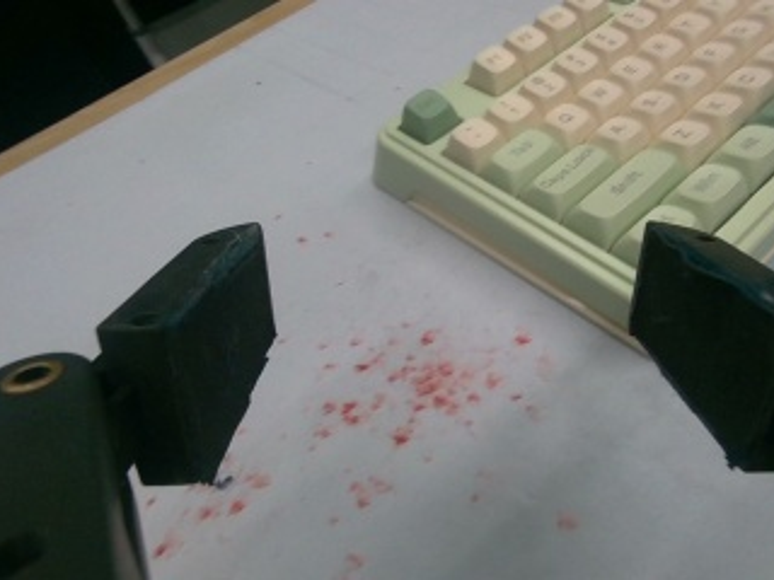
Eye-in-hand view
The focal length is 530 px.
(1) 40 mm of clearance, enough for the Ctrl key seen at x=431, y=117?
Solution: yes
